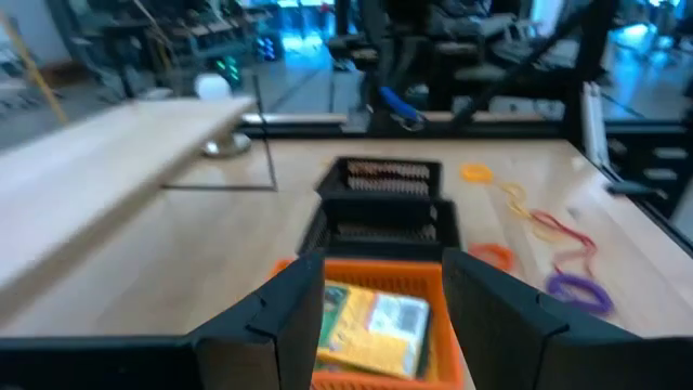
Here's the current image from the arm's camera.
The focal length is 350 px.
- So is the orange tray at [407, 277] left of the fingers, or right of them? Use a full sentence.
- Relative to the end effector, the orange tray falls on the right.
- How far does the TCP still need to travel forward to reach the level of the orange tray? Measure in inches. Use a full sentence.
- In the pointing direction, the distance still to close between the jaws and the orange tray is 6.5 inches.
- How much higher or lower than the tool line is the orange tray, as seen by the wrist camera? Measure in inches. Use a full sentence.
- In the tool frame, the up-or-down offset from the tool line to the orange tray is 4.4 inches down.
